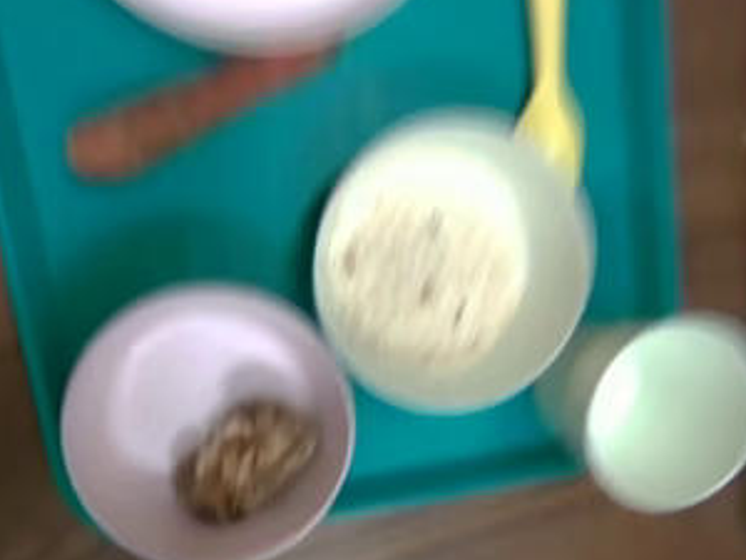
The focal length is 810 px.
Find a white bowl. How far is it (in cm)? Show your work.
Pixel: (453, 150)
Opposite edges: (347, 363), (549, 168)
Apparent size = √((549 - 347)² + (363 - 168)²) = 281 px
Physical size ≈ 11.8 cm
Depth = focal length · physical size / apparent size = 810 · 11.8 / 281 = 34.0 cm
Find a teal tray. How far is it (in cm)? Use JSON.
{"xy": [212, 220], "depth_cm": 36.0}
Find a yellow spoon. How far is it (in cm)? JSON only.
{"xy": [553, 120], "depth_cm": 36.3}
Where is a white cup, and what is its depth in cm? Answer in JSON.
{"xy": [652, 392], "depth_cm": 33.3}
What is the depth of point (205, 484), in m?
0.37
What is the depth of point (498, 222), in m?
0.36
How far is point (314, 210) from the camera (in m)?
0.37
